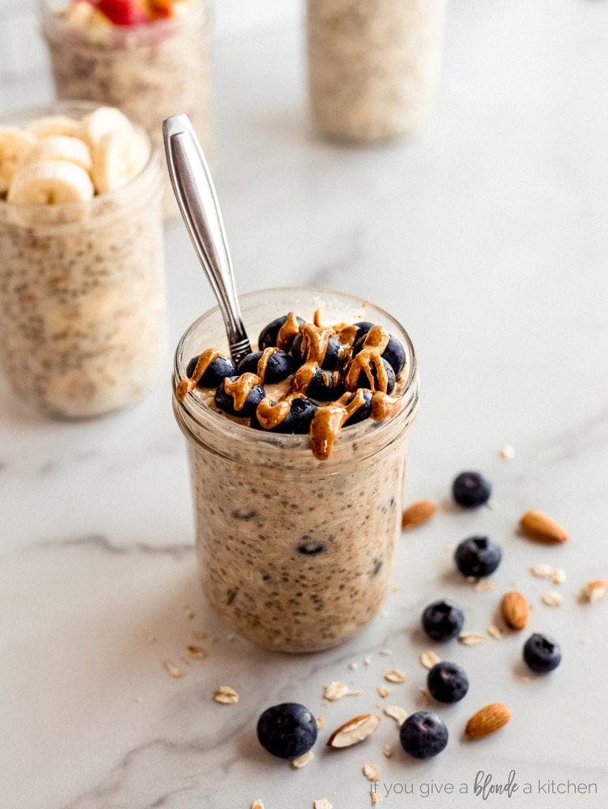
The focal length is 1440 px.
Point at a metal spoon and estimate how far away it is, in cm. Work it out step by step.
Location: (204, 224)
Edges: (172, 117), (242, 355)
Size in pixels = √((242 − 172)² + (355 − 117)²) = 248 px
Physical size ≈ 9.0 cm
Distance = focal length × physical size / size in pixels = 1440 × 9.0 / 248 = 52.3 cm
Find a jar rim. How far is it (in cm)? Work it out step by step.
Location: (289, 442)
Edges: (174, 396), (417, 389)
Size in pixels = √((417 − 174)² + (396 − 389)²) = 243 px
Physical size ≈ 8.4 cm
Distance = focal length × physical size / size in pixels = 1440 × 8.4 / 243 = 49.8 cm
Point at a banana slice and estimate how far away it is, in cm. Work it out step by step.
Location: (50, 183)
Edges: (10, 186), (91, 182)
Size in pixels = √((91 − 10)² + (186 − 182)²) = 81 px
Physical size ≈ 3.2 cm
Distance = focal length × physical size / size in pixels = 1440 × 3.2 / 81 = 56.9 cm
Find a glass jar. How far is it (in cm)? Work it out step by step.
Location: (293, 498)
Edges: (283, 291), (302, 650)
Size in pixels = √((302 − 283)² + (650 − 291)²) = 360 px
Physical size ≈ 12.9 cm
Distance = focal length × physical size / size in pixels = 1440 × 12.9 / 360 = 51.6 cm
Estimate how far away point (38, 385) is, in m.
0.636
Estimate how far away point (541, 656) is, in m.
0.537
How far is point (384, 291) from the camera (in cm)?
73.4
